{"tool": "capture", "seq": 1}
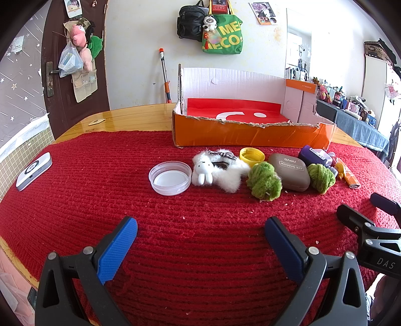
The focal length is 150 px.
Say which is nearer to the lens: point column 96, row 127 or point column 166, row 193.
Point column 166, row 193.

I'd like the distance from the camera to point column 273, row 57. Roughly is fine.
39 inches.

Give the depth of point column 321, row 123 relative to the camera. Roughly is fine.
7 inches.

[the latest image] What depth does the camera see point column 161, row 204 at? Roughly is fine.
5 inches.

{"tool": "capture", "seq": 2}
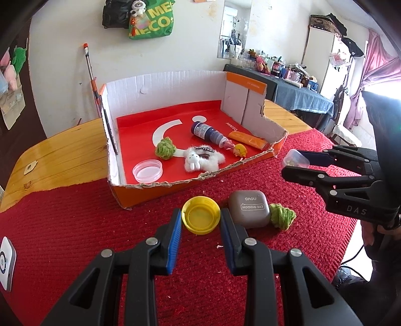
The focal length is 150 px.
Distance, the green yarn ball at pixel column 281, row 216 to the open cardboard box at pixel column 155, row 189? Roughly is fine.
6 inches.

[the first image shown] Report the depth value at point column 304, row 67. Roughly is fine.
40 inches.

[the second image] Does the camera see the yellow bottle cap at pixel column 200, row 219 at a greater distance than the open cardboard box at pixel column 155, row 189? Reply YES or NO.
NO.

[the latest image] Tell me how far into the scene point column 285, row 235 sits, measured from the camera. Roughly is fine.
6 inches.

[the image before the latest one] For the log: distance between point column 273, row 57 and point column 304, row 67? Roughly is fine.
16 inches.

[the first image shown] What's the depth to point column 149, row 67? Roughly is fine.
43 inches.

